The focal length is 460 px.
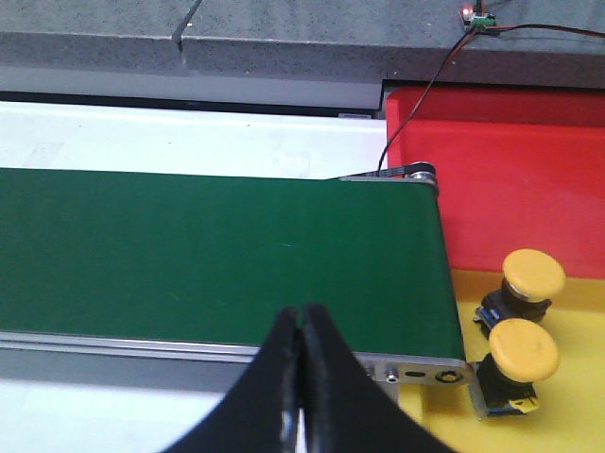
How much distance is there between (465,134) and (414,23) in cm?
13.3

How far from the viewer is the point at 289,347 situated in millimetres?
90

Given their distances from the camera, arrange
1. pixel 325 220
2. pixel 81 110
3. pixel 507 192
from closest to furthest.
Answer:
pixel 325 220 < pixel 507 192 < pixel 81 110

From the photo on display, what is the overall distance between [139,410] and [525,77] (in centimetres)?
46.4

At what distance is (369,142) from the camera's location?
20.44 inches

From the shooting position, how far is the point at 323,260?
323 mm

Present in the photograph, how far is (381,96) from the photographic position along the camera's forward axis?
0.533 meters

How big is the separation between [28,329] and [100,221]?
0.091 m

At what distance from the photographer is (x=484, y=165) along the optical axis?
0.484m

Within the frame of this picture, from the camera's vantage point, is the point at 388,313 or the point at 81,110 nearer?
the point at 388,313

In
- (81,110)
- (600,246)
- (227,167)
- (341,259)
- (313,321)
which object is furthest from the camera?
(81,110)

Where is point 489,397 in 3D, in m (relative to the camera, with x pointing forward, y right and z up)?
(0.295, 0.119, -0.115)

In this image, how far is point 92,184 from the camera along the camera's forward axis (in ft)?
1.229

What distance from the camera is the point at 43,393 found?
1.087ft

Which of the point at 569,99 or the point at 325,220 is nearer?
the point at 325,220

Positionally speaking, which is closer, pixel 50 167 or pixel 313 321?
pixel 313 321

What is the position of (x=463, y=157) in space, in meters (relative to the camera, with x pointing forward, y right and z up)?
(0.493, 0.173, 0.062)

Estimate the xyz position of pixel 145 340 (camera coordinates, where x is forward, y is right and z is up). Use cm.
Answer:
(28.4, -9.4, -7.6)

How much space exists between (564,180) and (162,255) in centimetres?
39.0

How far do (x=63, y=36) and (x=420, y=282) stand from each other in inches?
17.44

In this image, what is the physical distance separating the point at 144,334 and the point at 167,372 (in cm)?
6.9

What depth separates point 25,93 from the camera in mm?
572

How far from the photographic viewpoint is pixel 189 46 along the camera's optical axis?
0.491 m
